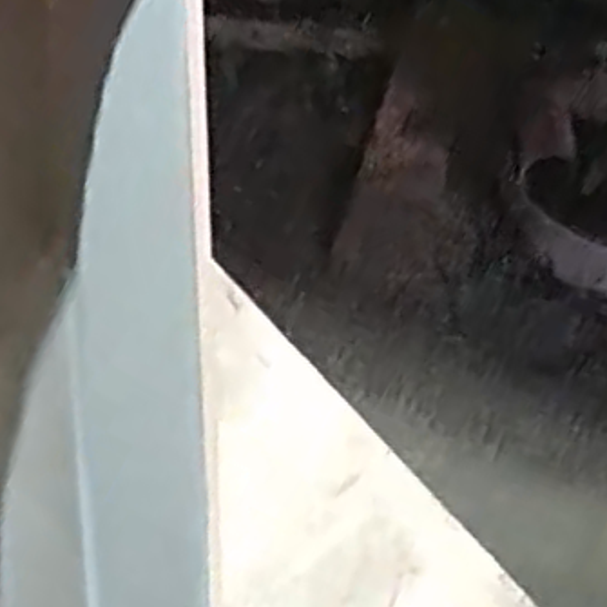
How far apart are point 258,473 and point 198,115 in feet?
1.39

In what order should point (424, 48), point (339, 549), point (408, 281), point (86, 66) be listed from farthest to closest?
point (408, 281) → point (424, 48) → point (339, 549) → point (86, 66)

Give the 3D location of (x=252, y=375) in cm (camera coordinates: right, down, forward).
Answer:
(-3.5, 5.2, 80.5)

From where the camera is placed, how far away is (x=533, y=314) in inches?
48.33

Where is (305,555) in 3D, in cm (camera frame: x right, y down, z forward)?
(0.1, 17.2, 76.3)

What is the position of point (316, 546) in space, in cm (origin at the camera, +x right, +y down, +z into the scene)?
(0.9, 16.7, 76.6)

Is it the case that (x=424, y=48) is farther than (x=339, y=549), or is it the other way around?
(x=424, y=48)

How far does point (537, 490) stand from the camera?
1185mm

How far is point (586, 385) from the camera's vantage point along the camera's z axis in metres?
1.20

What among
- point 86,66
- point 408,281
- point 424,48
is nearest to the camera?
point 86,66

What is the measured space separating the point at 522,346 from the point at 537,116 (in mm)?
270

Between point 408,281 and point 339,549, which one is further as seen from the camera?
point 408,281

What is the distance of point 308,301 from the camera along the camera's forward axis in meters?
1.30

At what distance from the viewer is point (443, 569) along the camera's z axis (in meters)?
0.76

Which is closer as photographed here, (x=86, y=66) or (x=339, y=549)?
(x=86, y=66)

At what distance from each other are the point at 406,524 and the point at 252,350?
0.539ft

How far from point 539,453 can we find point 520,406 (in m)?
0.06

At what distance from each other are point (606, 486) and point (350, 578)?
0.50 metres

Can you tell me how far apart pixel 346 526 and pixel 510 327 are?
0.52 metres

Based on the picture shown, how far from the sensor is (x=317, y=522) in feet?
2.54

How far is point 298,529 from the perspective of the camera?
76.9cm

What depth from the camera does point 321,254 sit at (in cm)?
131.4

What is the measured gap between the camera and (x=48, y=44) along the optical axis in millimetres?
461
